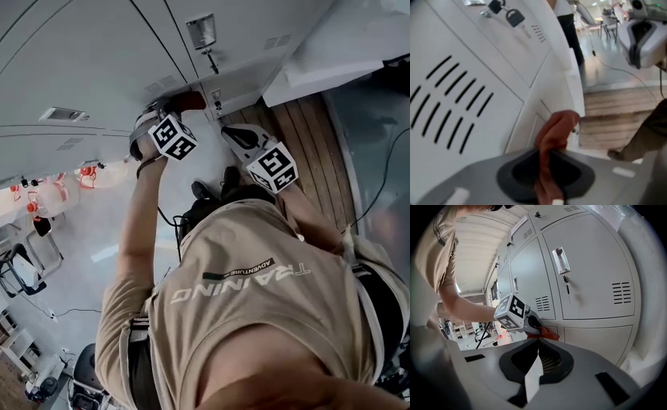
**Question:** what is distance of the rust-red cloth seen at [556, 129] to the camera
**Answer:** 3.8 inches

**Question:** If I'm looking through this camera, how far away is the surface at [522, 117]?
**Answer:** 4.1 inches

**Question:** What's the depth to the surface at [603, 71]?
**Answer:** 34.5 inches

